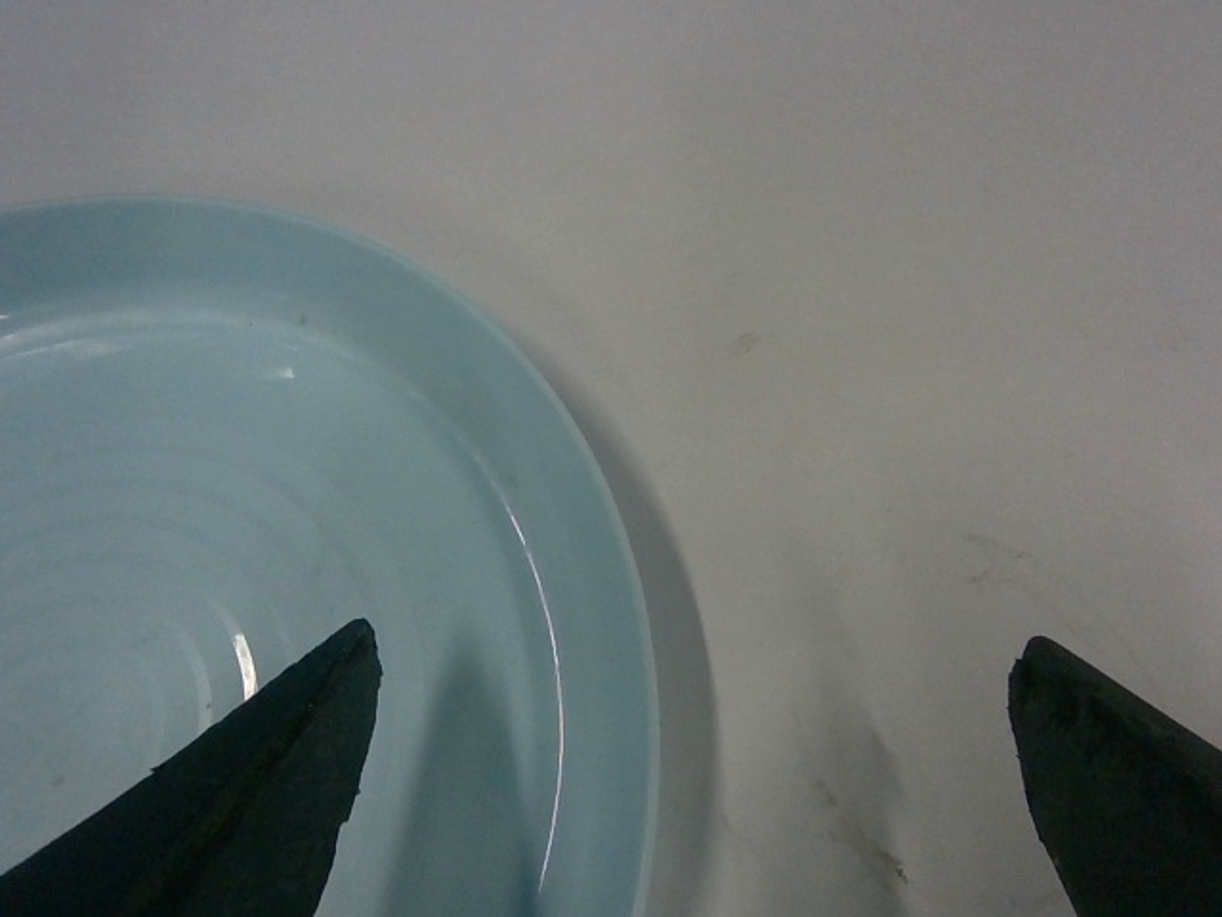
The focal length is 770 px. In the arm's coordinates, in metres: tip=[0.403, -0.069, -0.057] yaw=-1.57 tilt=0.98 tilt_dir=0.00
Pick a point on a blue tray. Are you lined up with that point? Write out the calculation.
Blue tray: at (251, 554)
Going straight down, the gripper lands at: (679, 681)
Gap right in the picture ≈ -0.072 m
Gap up in the picture ≈ 0.019 m
Picture right, in the arm's axes = (cos(yaw), sin(yaw)) = (cos(-1.57), sin(-1.57)) = (0.001, -1.000)
Picture up, in the arm's axes = (-sin(yaw), cos(yaw)) = (1.000, 0.001)
Move = gap right × picture right + gap up × picture up = -0.072 × (0.001, -1.000) + 0.019 × (1.000, 0.001) = (0.019, 0.072) m
Goal = tip + move = (0.403, -0.069) + (0.019, 0.072) = (0.422, 0.003) m
Length of the move = √(0.019² + 0.072²) = 0.074 m
Lined up (within 0.02 m)? 0.074 ≥ 0.02, so no
